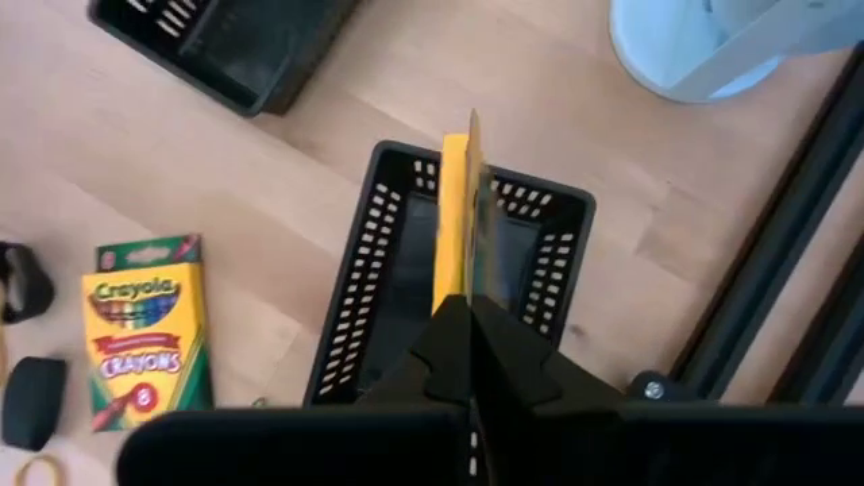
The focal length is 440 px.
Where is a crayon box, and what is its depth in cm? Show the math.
Pixel: (142, 294)
Endpoints: (86, 337), (203, 328)
Span in pixels = √((203 - 86)² + (337 - 328)²) = 117 px
Actual span ≈ 7.4 cm
Depth = focal length · actual span / span in pixels = 440 · 7.4 / 117 = 27.8 cm
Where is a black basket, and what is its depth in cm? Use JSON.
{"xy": [245, 47], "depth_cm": 28.4}
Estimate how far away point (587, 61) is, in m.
0.27
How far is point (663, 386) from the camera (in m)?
0.23
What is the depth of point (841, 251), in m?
0.25
